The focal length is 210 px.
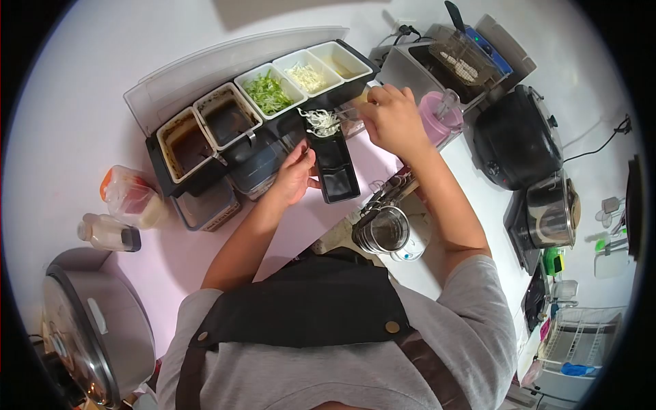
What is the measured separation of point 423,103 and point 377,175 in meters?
0.23

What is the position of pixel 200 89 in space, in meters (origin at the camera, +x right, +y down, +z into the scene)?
(-0.224, -0.215, 0.291)

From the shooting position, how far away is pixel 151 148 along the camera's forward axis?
0.27m

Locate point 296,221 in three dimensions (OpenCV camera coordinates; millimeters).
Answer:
(-59, 33, 486)

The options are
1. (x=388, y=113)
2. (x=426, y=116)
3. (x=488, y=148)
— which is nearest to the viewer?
(x=388, y=113)

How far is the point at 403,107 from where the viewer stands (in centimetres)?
24.9

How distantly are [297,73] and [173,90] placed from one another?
0.26 meters

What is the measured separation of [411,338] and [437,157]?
0.777 ft

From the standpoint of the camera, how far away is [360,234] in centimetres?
63.8

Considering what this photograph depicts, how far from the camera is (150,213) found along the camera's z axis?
33.8 cm

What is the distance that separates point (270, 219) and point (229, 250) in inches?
3.53

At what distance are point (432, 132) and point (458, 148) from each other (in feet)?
0.90

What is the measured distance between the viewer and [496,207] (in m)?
0.56

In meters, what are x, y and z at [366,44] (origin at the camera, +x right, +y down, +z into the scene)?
(0.141, -0.518, 0.506)

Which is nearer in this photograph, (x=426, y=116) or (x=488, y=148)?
(x=426, y=116)

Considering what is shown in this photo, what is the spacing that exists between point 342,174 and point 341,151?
0.148 ft

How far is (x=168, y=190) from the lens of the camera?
0.878ft

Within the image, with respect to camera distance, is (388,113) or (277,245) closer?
(388,113)

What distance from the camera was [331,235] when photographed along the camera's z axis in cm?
134.4

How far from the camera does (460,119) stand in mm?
407

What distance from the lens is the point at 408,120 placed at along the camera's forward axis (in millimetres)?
249

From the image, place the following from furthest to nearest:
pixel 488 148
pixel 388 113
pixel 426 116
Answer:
pixel 488 148
pixel 426 116
pixel 388 113
